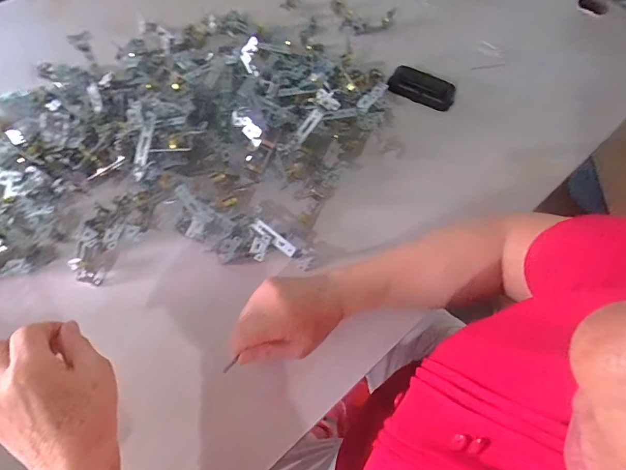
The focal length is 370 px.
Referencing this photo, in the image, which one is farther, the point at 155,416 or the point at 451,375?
the point at 155,416

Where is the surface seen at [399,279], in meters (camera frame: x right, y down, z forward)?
(0.099, 0.051, 0.429)

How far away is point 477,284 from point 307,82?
37.7cm

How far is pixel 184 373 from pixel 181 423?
5.2 cm

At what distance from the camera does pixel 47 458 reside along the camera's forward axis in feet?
0.882

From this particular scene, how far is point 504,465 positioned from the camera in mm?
222

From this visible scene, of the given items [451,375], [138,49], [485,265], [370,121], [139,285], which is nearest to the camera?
[451,375]

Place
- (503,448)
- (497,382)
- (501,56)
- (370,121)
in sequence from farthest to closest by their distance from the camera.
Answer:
(501,56), (370,121), (497,382), (503,448)

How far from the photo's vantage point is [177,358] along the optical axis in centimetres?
43.9

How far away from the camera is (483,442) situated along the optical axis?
240mm

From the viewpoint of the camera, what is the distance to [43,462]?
270 millimetres

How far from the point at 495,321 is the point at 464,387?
6.4 cm

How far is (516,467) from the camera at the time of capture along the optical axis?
216 mm

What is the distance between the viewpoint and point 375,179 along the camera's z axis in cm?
54.8

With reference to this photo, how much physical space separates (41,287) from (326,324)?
14.00 inches

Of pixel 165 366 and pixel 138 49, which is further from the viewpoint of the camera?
pixel 138 49

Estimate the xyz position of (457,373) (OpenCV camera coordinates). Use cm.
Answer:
(10.8, 10.3, 27.9)

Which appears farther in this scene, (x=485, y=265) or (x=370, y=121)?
(x=370, y=121)

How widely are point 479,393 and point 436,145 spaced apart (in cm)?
42.5

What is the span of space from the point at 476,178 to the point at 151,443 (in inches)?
21.57

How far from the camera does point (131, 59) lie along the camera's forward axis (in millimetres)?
609

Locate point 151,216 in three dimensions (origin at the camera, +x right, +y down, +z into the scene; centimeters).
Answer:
(-22.1, -2.6, 51.1)

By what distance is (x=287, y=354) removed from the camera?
397 mm
